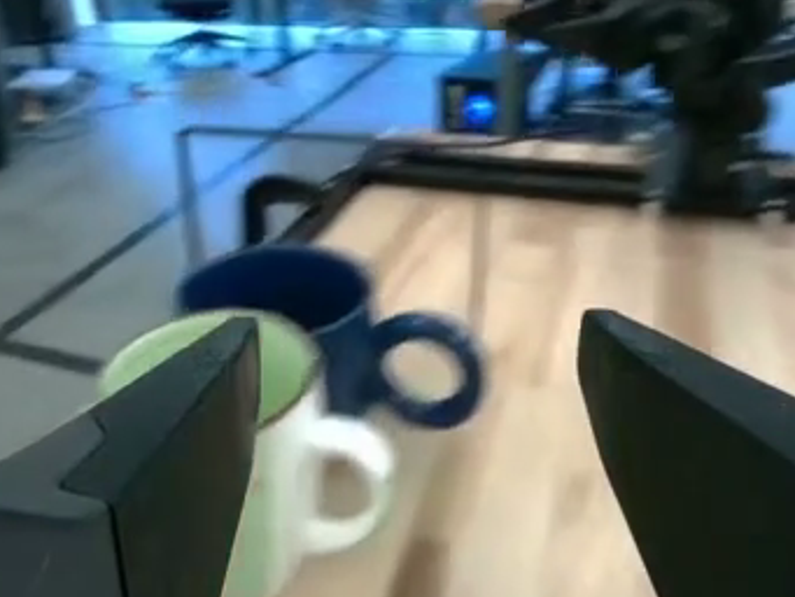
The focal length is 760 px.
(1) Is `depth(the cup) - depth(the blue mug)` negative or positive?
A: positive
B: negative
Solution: B: negative
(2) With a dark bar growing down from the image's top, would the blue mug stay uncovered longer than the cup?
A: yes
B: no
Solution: B: no
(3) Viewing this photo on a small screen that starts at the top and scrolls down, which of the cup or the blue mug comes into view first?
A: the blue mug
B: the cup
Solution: A: the blue mug
